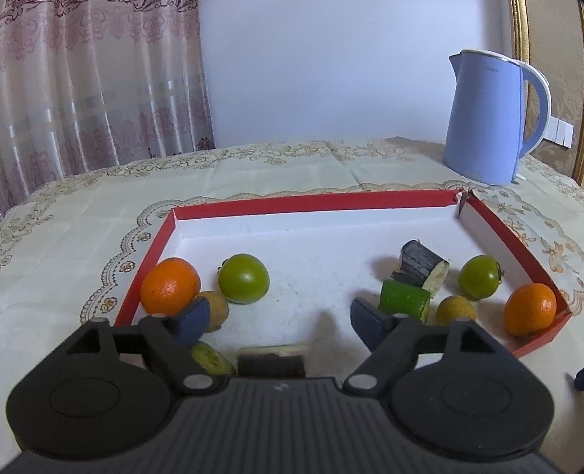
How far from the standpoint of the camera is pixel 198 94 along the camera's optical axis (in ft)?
3.57

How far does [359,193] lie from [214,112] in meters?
1.10

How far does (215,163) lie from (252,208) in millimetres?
243

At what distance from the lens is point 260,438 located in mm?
43

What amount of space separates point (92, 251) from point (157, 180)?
0.19 metres

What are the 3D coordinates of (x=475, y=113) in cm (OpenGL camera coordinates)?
(31.1, 20.6, -36.5)

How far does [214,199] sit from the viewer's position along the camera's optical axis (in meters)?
0.35

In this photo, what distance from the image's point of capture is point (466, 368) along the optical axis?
0.06 meters

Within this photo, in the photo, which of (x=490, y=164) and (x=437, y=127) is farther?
(x=437, y=127)

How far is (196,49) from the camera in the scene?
969 mm

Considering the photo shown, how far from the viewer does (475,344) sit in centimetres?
7.6

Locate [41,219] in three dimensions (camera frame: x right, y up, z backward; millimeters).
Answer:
(-418, 28, -328)

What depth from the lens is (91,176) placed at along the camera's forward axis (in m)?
0.47

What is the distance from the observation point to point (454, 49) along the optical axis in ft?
2.34

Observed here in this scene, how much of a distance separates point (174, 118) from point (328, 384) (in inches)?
47.14

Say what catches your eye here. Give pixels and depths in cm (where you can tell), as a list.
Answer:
- green tomato (244,278): 18.4 cm
- dark eggplant chunk (272,362): 12.4 cm
- orange (530,309)
- small yellow fruit (215,305)
- red-rimmed white tray (307,202): 26.8 cm

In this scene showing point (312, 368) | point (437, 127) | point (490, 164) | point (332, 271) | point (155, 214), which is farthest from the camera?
point (437, 127)

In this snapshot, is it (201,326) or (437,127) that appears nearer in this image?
(201,326)
